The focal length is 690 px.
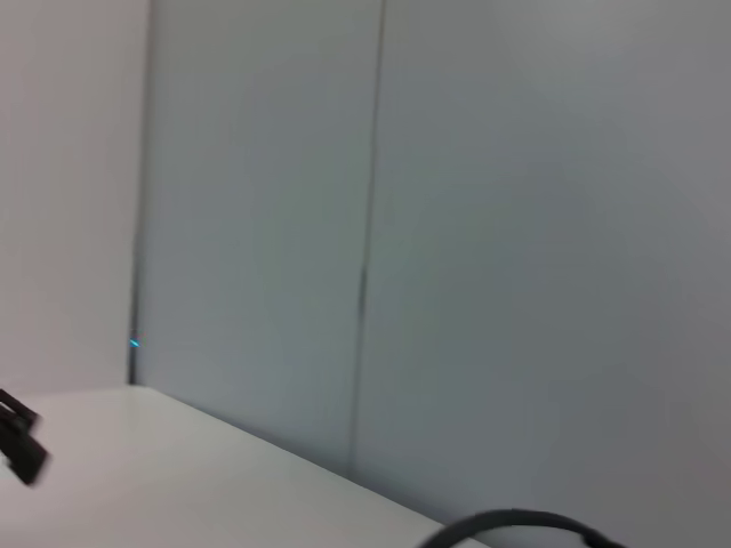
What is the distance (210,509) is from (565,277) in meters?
0.352

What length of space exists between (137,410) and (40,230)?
245mm

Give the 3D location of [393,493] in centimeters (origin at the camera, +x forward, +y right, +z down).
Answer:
(66.4, 1.9, 21.0)

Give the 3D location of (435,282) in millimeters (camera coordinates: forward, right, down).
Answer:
(627, 57, 7)

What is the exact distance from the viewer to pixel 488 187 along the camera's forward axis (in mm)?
589

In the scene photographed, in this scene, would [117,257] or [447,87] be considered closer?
[447,87]

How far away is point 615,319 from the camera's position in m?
0.520

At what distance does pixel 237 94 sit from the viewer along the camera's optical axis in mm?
800

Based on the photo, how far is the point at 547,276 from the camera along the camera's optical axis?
0.555 metres

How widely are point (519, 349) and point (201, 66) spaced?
52.7 cm

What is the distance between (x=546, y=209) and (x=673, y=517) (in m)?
0.244

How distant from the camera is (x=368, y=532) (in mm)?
575

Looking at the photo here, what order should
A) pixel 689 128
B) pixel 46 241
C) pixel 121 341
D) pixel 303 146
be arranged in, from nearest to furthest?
1. pixel 689 128
2. pixel 303 146
3. pixel 46 241
4. pixel 121 341

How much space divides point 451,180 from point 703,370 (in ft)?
0.835

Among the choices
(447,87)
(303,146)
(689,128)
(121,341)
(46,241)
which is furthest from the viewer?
(121,341)

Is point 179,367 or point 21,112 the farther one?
point 179,367

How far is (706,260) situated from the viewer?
1.566ft

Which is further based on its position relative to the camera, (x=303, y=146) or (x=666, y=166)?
(x=303, y=146)

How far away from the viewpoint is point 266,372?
78.2 centimetres

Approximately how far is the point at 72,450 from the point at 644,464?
20.87 inches

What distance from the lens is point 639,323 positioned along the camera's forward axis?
50.8 centimetres

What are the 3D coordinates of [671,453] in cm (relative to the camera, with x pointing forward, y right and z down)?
(49.5, 21.1, 12.7)

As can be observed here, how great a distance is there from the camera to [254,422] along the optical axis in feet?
2.623
